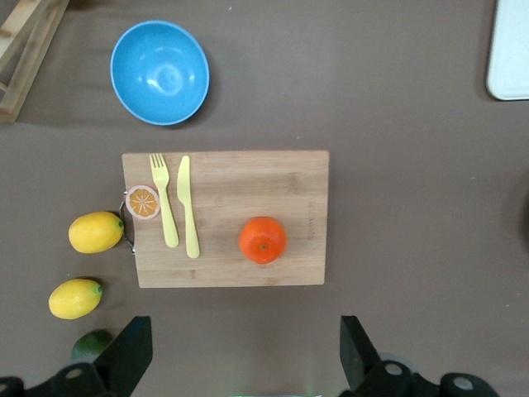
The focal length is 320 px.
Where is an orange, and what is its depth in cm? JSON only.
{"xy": [263, 239], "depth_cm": 48.8}
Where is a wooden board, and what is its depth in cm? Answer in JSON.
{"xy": [237, 186], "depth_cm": 52.2}
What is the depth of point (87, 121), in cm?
50.0
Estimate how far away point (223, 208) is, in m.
0.53
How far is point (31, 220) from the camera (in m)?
0.54
